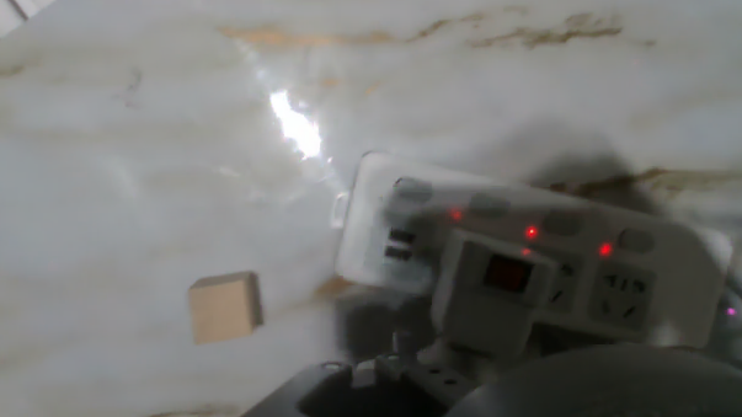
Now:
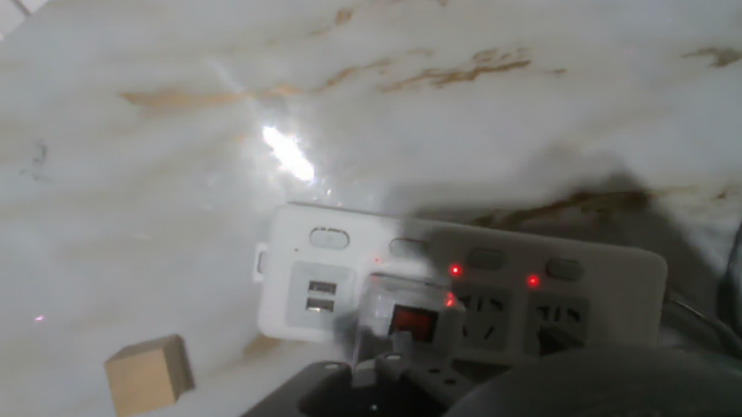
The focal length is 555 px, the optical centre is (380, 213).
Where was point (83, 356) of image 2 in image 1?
[159, 281]
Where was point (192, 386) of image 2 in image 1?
[263, 322]
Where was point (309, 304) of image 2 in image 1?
[388, 252]
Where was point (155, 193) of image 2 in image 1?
[241, 130]
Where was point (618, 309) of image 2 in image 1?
[683, 284]
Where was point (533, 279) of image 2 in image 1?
[605, 248]
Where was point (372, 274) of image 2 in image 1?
[452, 229]
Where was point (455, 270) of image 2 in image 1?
[532, 231]
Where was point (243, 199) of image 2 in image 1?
[325, 144]
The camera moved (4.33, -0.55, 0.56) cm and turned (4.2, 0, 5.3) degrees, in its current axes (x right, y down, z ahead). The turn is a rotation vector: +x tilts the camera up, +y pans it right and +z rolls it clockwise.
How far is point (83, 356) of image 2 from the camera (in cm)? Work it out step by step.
Match in image 1: (159, 281)
Lens distortion: small
Without the rotation = (159, 281) rotated by (-4.2, 0, -5.3) degrees = (165, 343)
Parallax in x = 165 − 83 = 82 px
Pixels from centre = 165 − 380 = -215 px
Depth = (focal length × move right − pixels from centre × move ahead) / parallax = (555 × 4.33 − (-215) × 0.56) / 82 = (2403.15 − (-120.4)) / 82 = 2523.55 / 82 = 30.8 cm
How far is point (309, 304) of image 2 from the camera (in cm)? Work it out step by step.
Match in image 1: (388, 252)
Lens distortion: small
Without the rotation = (388, 252) rotated by (-4.2, 0, -5.3) degrees = (394, 292)
Parallax in x = 394 − 309 = 85 px
Pixels from centre = 394 − 380 = 14 px
Depth = (focal length × move right − pixels from centre × move ahead) / parallax = (555 × 4.33 − 14 × 0.56) / 85 = (2403.15 − 7.84) / 85 = 2395.31 / 85 = 28.2 cm
